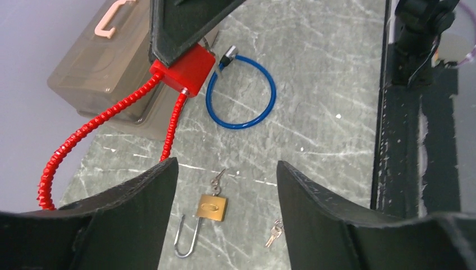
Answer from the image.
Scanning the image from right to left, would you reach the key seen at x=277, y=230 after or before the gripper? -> Before
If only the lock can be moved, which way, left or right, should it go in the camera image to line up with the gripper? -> Right
